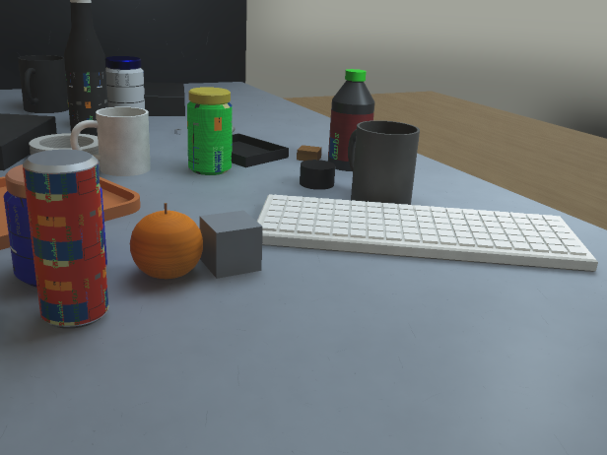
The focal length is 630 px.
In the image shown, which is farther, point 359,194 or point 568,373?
point 359,194

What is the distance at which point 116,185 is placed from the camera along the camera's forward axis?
78.6cm

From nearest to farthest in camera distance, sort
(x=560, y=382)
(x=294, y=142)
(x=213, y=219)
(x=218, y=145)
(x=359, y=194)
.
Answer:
(x=560, y=382) < (x=213, y=219) < (x=359, y=194) < (x=218, y=145) < (x=294, y=142)

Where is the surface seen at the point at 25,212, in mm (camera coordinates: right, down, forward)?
(-233, -13, 527)

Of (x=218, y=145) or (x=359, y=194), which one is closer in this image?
(x=359, y=194)

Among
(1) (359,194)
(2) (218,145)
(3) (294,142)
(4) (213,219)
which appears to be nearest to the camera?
(4) (213,219)

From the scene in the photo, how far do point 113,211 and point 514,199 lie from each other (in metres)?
0.52

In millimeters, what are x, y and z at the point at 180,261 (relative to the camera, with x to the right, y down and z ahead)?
(-109, 30, 562)

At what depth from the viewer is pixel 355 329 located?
0.52 metres

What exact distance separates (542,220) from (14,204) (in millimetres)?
563

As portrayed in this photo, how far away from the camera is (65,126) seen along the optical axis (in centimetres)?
111.3

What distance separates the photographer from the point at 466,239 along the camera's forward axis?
2.201ft

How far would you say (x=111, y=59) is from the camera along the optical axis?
3.380 feet

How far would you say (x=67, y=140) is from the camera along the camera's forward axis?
965 mm

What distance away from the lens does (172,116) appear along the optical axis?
123.1 cm

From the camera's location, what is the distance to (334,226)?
2.259 ft

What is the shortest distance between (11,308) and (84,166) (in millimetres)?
153

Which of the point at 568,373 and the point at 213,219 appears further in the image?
the point at 213,219

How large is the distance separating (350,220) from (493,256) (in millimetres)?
161

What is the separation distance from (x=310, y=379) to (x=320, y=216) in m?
0.29

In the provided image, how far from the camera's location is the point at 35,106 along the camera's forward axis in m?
1.20

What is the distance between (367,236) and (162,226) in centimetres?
22.4

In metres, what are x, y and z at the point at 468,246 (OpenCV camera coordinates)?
(0.173, 0.020, 0.661)
